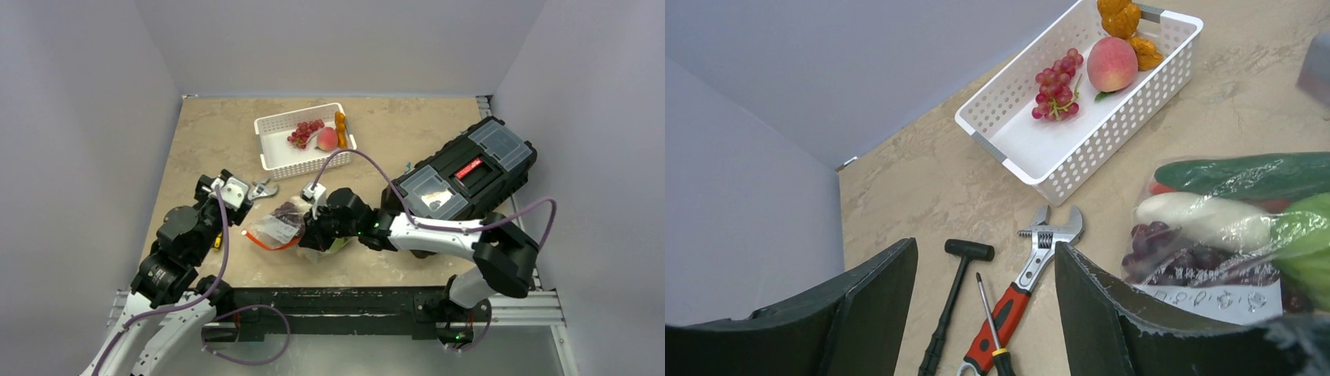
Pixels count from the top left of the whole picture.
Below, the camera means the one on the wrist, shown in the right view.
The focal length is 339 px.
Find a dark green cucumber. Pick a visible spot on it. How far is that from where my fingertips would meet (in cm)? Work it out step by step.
Where the fingertips would meet: at (985, 245), depth ≈ 14.8 cm
Dark green cucumber: at (1261, 174), depth ≈ 29.6 cm
Ahead = object depth - fingertip depth = 29.6 - 14.8 = 14.8 cm
Right of the fingertips ≈ 23.7 cm
Down from the fingertips ≈ -3.8 cm
Distance = sqrt(ahead^2 + right^2 + down^2) = sqrt(14.8^2 + 23.7^2 + (-3.8)^2) = 28.2 cm
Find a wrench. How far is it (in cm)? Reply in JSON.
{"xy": [1033, 267], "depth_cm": 42.1}
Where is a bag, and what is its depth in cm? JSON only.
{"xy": [1230, 235], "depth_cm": 29.8}
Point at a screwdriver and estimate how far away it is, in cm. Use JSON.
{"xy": [990, 321], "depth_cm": 39.8}
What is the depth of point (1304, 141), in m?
0.370
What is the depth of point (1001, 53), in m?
0.691
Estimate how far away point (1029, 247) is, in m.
0.447
